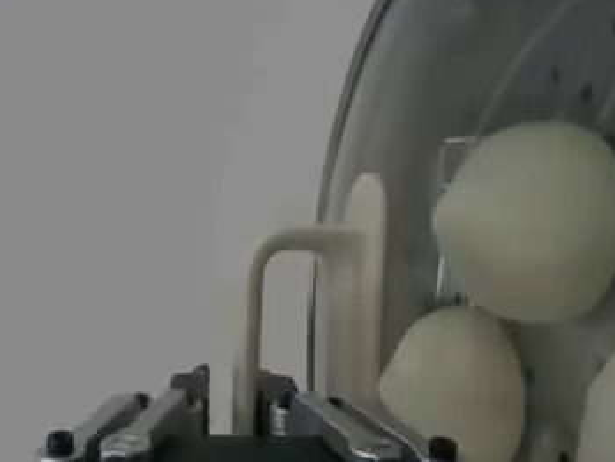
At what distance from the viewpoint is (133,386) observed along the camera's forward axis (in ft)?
1.575

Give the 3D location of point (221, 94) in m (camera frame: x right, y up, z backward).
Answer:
(-0.077, 0.121, -0.515)

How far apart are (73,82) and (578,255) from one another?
1.373 feet

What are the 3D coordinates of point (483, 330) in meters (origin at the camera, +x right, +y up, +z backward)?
(0.081, -0.047, -0.289)

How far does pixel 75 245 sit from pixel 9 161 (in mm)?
91

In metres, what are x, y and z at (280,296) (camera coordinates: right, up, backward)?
(-0.025, -0.057, -0.510)

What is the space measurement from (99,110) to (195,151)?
0.091m

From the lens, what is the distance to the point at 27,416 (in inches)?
17.93

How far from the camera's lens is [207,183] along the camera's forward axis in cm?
50.7

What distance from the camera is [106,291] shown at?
18.90 inches

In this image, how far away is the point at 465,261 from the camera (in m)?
0.254

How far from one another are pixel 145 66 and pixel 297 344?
0.278m

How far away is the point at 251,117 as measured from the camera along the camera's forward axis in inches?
20.47

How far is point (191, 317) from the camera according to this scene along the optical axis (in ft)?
1.629

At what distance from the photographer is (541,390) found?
27.3cm

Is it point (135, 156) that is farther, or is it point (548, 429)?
point (135, 156)

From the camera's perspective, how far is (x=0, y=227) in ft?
1.513

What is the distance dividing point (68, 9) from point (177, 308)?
279 millimetres

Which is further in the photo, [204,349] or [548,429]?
[204,349]

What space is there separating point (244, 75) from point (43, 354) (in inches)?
11.84
